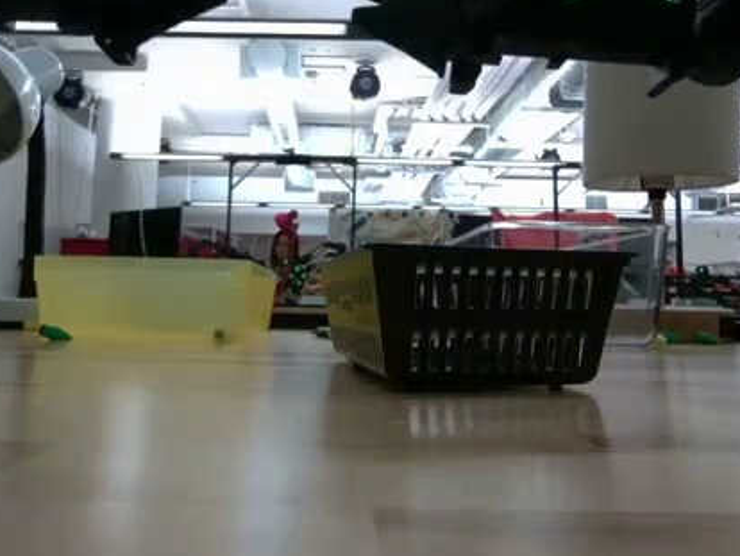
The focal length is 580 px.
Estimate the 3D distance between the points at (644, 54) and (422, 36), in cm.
14.4
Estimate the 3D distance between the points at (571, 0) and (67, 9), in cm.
30.9
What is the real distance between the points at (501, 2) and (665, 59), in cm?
12.8
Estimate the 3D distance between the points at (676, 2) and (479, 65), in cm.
13.2
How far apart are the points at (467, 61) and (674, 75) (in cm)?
15.4
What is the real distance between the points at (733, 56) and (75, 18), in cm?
41.3
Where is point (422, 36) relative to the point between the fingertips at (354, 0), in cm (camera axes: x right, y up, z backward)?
4.9, -1.7, -1.9
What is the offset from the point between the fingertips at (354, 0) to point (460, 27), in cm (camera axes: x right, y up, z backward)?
7.6, -1.1, -2.1
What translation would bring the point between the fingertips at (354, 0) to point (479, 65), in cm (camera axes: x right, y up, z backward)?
9.6, -3.0, -4.4
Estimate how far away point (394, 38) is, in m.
0.415
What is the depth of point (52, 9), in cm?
34.6
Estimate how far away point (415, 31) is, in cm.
41.6
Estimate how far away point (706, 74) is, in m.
0.388
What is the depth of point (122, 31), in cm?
38.3
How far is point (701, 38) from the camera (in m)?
0.372
